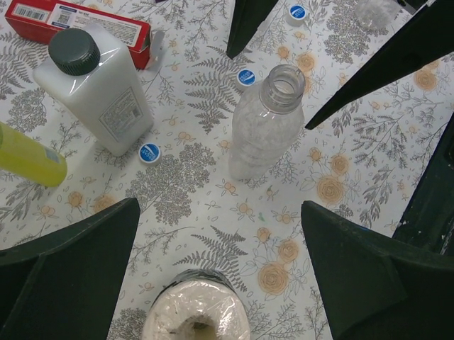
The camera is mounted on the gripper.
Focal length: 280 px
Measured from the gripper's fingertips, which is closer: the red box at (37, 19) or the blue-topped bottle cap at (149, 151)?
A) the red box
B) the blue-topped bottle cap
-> B
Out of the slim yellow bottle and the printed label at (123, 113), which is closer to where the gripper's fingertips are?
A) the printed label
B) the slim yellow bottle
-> A
